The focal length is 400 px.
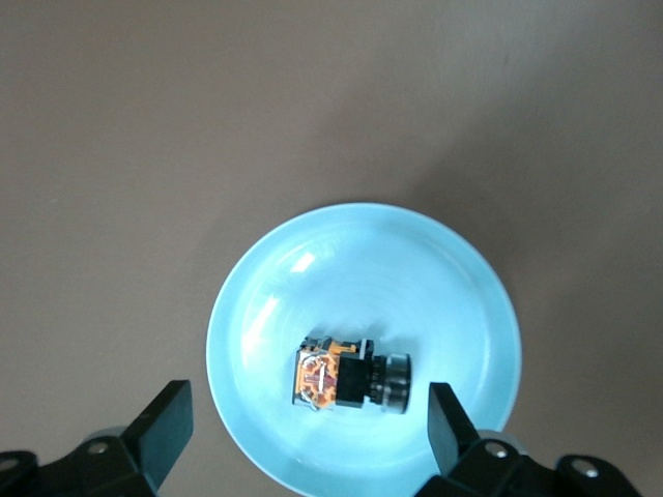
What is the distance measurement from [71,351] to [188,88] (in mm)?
188

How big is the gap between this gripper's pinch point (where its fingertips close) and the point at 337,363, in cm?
6.1

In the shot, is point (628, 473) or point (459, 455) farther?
point (628, 473)

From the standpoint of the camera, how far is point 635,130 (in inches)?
9.23

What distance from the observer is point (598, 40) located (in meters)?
0.231

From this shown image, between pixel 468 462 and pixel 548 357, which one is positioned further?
pixel 548 357

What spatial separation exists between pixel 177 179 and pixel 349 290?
0.127 m

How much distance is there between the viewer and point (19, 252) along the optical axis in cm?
26.0

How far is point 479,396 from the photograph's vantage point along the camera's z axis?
244mm

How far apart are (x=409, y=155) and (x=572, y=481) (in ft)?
0.615

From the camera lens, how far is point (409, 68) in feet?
0.778

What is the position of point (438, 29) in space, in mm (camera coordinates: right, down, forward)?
(61, -131, 234)

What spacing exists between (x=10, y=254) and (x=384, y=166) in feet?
0.817

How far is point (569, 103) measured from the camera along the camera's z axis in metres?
0.235

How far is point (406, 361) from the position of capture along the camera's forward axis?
9.05 inches

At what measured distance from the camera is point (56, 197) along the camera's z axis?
0.256 metres

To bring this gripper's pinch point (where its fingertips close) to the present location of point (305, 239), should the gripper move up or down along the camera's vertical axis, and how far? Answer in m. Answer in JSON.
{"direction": "up", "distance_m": 0.070}

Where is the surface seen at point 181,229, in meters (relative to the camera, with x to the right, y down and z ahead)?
(-0.097, -0.015, 0.253)

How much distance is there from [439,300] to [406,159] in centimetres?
8.7

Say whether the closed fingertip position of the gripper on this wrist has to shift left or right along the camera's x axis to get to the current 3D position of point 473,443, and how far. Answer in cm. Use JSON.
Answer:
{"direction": "right", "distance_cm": 5.0}

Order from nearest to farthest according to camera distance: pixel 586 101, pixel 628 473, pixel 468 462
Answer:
pixel 468 462, pixel 586 101, pixel 628 473

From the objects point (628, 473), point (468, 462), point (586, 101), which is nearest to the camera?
point (468, 462)

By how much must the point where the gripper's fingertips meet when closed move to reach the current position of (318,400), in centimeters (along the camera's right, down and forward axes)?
(0.1, 2.1, 6.2)

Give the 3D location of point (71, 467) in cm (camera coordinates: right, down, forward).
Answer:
(-6.5, 5.3, 9.9)

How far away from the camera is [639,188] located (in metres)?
0.237

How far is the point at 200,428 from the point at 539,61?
312 mm
